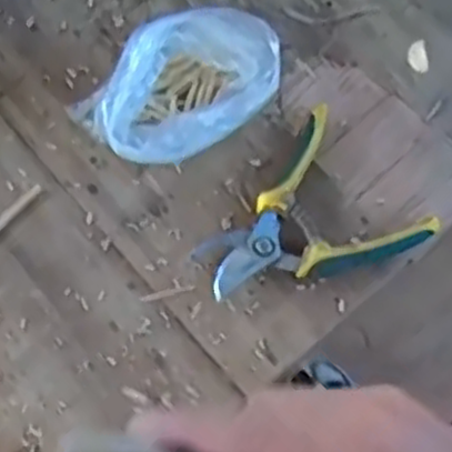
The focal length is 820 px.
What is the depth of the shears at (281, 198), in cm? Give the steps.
Edges: (193, 251), (327, 119)
Real size parallel to the image plane ≈ 14.8 cm
Size in pixels = √((327 - 193)² + (251 - 119)²) = 188 px
Distance = focal length · real size / size in pixels = 820 · 14.8 / 188 = 64.6 cm
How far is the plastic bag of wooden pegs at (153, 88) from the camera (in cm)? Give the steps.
Edges: (248, 13), (124, 159)
Real size parallel to the image plane ≈ 15.2 cm
Size in pixels = √((248 - 124)² + (159 - 13)²) = 192 px
Distance = focal length · real size / size in pixels = 820 · 15.2 / 192 = 64.9 cm
